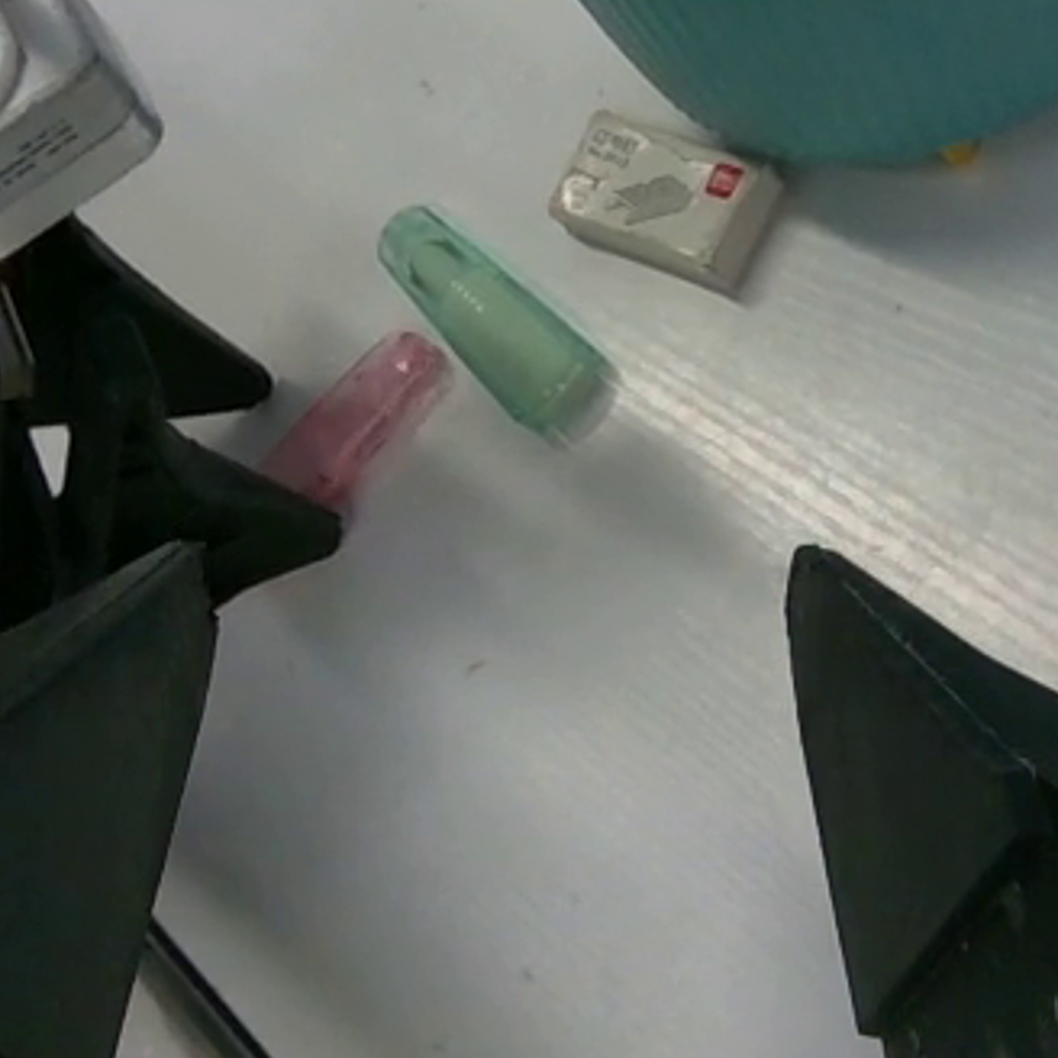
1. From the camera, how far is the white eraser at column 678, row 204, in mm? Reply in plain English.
The estimated depth of the white eraser at column 678, row 204 from the camera is 312 millimeters.
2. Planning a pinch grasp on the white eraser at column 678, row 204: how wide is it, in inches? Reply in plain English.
A gripper closing on the white eraser at column 678, row 204 needs an opening of about 1.3 inches.
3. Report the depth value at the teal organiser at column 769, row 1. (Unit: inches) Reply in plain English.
The depth of the teal organiser at column 769, row 1 is 8.9 inches.
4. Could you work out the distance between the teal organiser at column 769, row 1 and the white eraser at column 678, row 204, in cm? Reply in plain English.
distance from the teal organiser at column 769, row 1 to the white eraser at column 678, row 204 is roughly 8.8 centimeters
